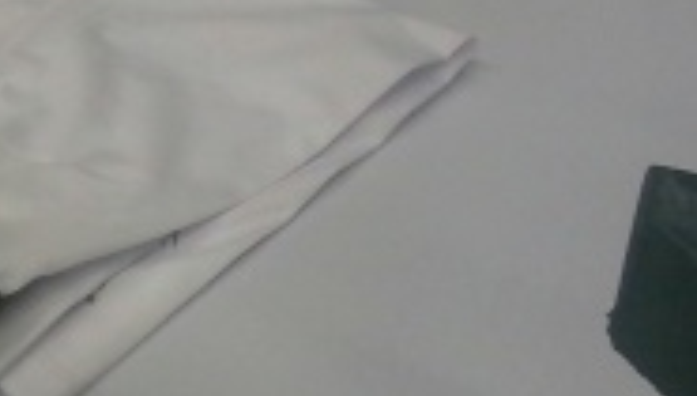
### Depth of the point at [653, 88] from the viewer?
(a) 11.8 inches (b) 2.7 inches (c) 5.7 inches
(a)

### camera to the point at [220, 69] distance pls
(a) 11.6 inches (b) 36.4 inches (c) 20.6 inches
(a)

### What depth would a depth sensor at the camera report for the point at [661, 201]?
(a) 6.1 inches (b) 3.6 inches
(b)

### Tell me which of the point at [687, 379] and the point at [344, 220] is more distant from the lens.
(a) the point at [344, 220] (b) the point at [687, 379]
(a)

